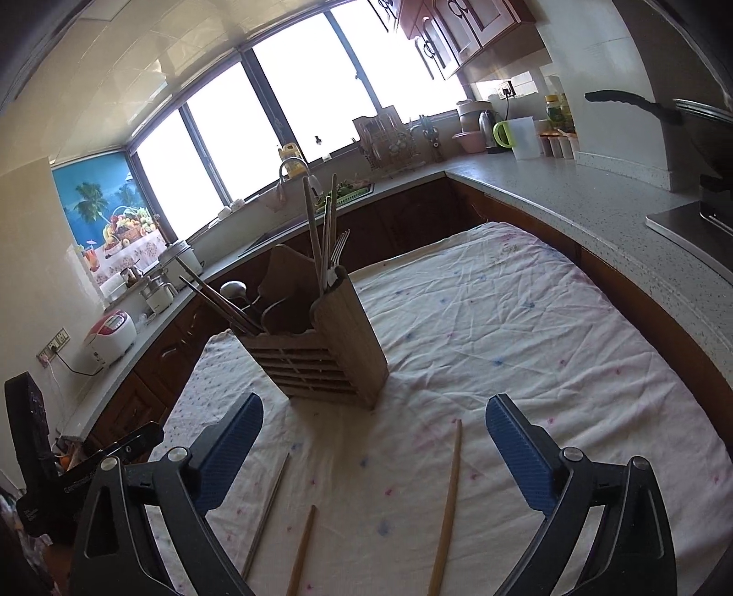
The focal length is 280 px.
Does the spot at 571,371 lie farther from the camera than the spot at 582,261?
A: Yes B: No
B
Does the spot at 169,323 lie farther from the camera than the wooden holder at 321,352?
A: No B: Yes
B
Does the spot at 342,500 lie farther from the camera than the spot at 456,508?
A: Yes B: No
A
